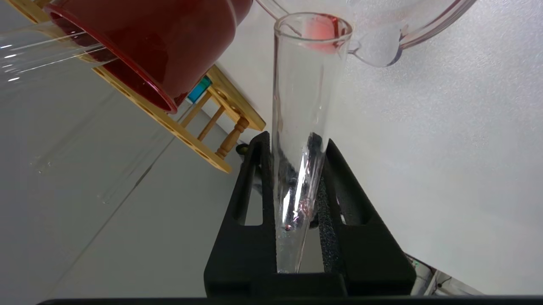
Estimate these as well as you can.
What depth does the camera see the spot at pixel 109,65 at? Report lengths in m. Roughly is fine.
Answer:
0.19
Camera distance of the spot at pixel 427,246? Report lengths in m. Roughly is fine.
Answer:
0.42
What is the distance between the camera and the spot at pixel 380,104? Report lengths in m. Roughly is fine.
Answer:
0.19
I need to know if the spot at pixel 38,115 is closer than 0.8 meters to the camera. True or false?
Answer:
True.
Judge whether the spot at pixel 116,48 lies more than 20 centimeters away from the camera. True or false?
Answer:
False.
